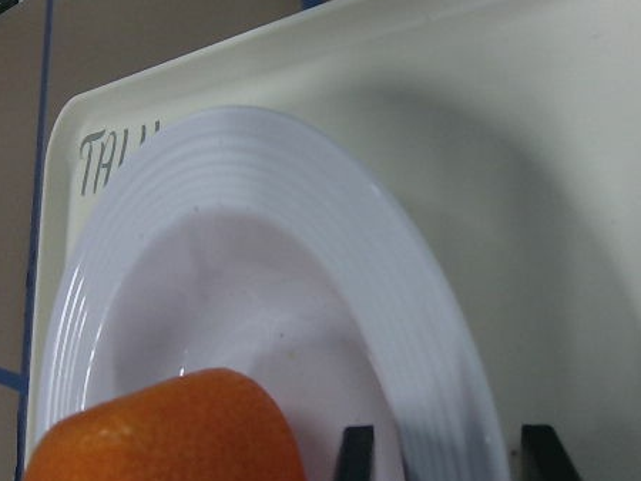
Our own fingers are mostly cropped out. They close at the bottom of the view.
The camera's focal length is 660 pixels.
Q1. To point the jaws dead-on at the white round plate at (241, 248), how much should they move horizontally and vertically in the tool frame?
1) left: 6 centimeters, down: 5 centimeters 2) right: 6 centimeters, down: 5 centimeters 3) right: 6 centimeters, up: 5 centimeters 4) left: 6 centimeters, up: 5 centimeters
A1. 4

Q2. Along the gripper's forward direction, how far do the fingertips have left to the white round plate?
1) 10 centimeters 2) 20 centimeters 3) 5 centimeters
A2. 3

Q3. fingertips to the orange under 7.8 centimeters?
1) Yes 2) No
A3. 1

